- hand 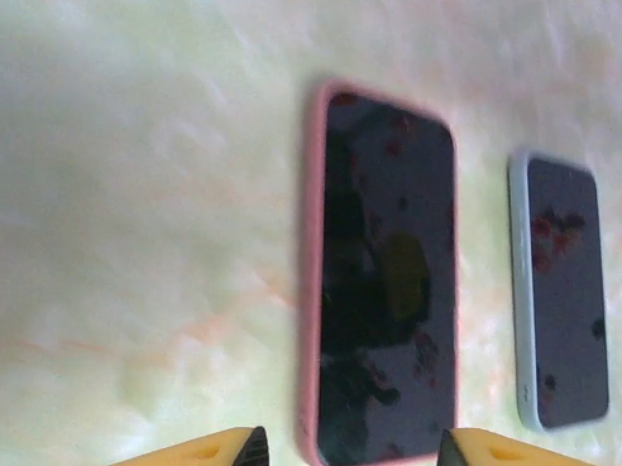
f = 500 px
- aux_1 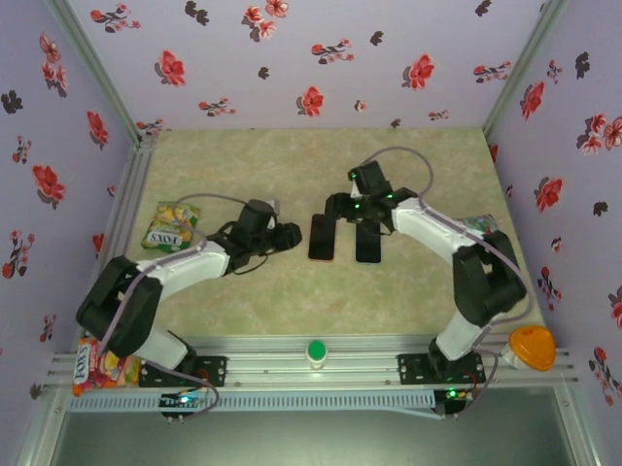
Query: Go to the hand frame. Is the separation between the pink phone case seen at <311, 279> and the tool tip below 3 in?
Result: No
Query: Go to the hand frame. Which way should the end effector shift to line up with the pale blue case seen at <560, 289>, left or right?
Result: right
